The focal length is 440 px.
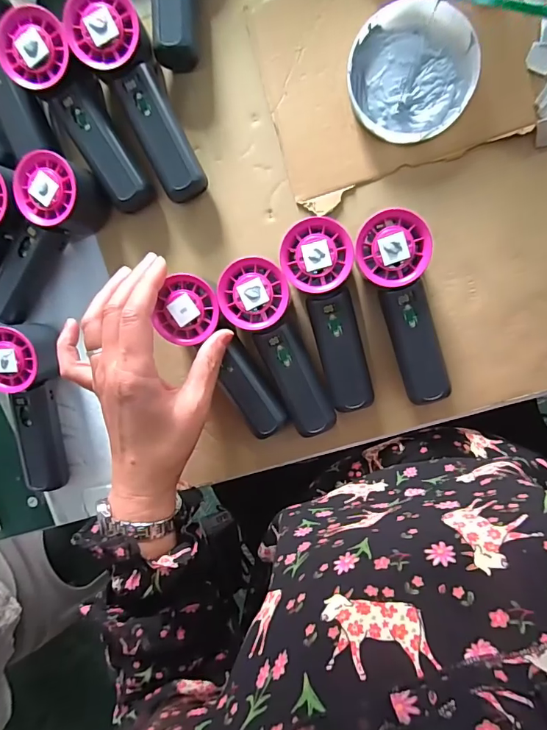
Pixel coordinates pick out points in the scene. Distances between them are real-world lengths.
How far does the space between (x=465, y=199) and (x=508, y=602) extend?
0.313 meters

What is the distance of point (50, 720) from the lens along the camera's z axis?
129.2 cm

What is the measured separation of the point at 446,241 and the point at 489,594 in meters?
0.287

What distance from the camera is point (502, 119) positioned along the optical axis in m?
0.357

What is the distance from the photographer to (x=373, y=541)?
0.230 metres

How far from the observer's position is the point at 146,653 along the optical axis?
0.318 meters

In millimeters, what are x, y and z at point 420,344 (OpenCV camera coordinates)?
(122, -17, 356)

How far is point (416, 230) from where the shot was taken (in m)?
0.334

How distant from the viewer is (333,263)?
13.50 inches

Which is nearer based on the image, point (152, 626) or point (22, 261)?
point (152, 626)

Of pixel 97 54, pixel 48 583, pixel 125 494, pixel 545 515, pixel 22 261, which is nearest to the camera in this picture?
pixel 545 515

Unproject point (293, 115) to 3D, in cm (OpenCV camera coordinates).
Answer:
(1.8, -21.5, 38.8)

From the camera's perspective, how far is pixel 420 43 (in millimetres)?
362

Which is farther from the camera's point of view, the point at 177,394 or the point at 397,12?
the point at 397,12

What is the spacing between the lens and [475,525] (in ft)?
0.715

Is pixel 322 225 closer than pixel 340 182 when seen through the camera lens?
Yes

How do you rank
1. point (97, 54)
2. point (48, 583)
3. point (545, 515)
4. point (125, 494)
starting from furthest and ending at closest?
point (48, 583) → point (97, 54) → point (125, 494) → point (545, 515)

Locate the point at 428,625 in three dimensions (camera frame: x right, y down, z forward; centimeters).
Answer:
(7.0, 11.7, 18.9)

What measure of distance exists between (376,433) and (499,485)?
14.8 centimetres

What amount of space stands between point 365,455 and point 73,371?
0.263 m

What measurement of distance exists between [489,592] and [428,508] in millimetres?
64

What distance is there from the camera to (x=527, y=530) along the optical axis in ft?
0.664

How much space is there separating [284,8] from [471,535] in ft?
1.408
